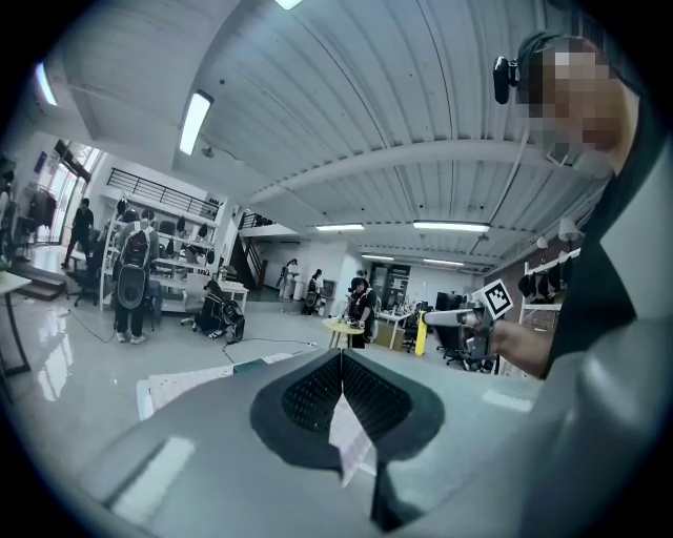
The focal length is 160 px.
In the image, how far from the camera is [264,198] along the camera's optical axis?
3.02 meters

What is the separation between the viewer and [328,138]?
5.027 feet

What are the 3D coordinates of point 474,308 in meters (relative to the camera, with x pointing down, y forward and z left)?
(0.075, 0.267, -0.282)

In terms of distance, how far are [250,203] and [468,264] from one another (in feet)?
20.57

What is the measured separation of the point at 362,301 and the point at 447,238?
2917 millimetres

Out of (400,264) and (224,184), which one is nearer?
(224,184)

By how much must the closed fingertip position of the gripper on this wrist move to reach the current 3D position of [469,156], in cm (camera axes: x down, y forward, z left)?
(-119.4, 97.5, -127.1)

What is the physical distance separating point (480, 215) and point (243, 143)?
395.6 centimetres

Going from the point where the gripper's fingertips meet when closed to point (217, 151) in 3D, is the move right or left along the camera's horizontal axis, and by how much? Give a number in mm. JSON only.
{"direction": "left", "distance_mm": 1647}

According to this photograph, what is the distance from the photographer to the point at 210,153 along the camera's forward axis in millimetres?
1410

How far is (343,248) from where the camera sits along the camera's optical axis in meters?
4.85

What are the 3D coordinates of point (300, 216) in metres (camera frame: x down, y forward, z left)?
(-1.536, 4.208, 1.058)

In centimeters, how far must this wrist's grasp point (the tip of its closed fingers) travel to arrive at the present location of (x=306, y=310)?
512.8

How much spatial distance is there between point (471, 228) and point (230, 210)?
4.69 metres

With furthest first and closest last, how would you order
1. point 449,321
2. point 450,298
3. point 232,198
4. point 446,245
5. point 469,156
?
point 450,298 > point 446,245 > point 232,198 > point 469,156 > point 449,321

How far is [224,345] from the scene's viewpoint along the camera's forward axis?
195.0cm

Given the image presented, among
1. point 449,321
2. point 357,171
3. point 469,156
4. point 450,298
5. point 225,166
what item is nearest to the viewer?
point 449,321

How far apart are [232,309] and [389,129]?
123.62 inches

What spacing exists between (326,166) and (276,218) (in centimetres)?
256.8

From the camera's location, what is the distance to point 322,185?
258.7 cm

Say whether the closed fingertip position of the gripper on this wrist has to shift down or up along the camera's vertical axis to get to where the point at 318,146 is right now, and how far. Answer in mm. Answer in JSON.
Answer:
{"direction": "up", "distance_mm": 1638}

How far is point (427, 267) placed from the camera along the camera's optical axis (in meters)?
4.89

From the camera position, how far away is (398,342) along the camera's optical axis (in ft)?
10.85

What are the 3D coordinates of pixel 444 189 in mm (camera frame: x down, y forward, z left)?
(-1217, 1934, -1549)

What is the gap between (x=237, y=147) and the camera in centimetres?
173.7

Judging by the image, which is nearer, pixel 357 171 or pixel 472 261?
pixel 357 171

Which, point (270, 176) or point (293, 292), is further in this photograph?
point (293, 292)
